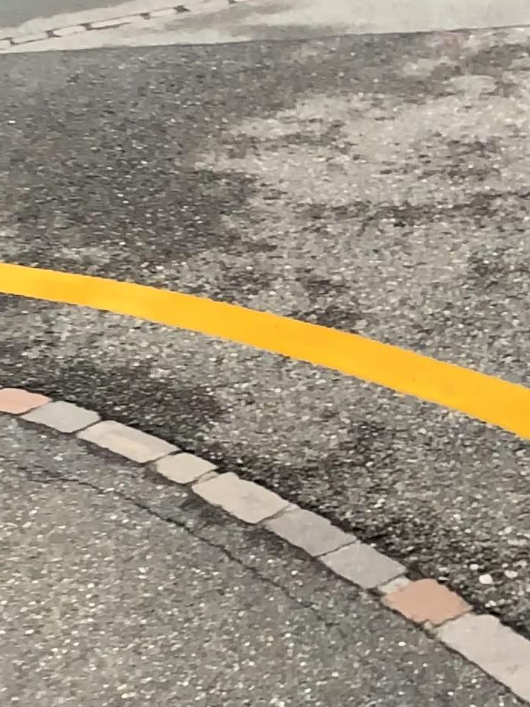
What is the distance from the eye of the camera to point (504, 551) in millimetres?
2303

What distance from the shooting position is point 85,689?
211 centimetres

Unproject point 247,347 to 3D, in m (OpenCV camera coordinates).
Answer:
(-0.04, -0.01, 3.14)

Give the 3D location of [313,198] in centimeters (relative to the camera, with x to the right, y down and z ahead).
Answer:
(15, -49, 398)

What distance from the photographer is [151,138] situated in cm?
470

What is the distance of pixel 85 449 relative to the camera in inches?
109

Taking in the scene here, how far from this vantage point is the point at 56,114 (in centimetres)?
507

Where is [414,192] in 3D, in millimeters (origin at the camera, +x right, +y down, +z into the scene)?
(466, -502, 3906)

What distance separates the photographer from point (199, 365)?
10.2ft

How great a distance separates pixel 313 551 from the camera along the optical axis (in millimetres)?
2369

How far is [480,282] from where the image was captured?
328 cm

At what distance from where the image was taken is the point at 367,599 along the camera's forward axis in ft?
7.24
